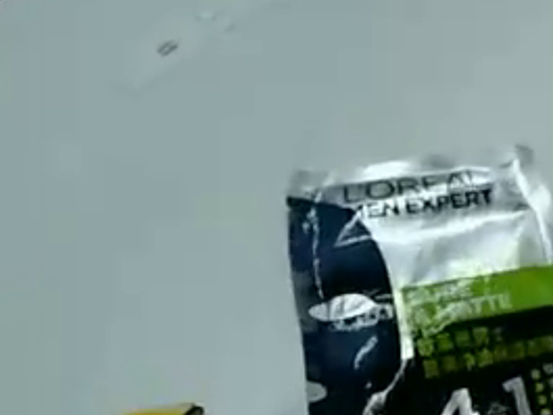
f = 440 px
Input: For this image, determine the depth of pixel x=347, y=297. [centimeters] A rough figure will do. Tell me briefly.
Output: Estimated at 17 cm.
Input: I wonder if pixel x=124, y=194 is further away from the camera than pixel x=395, y=217.
Output: yes
Input: Which is the more distant of pixel x=224, y=80 and pixel x=259, y=153? Tell me briefly.
Output: That would be pixel x=224, y=80.
Input: What's the depth of pixel x=193, y=318 in this frame? [centimeters] A rough figure will do. Tell me briefly.
Output: Maybe 18 cm.
Input: please estimate depth for pixel x=215, y=180
[centimeters] A rough figure will do. Tell me briefly.
Output: Depth: 22 cm.
Input: dist pixel x=193, y=318 to pixel x=259, y=153? [centimeters] A rough figure will do. Tell me briefly.
Output: I'd say 9 cm.
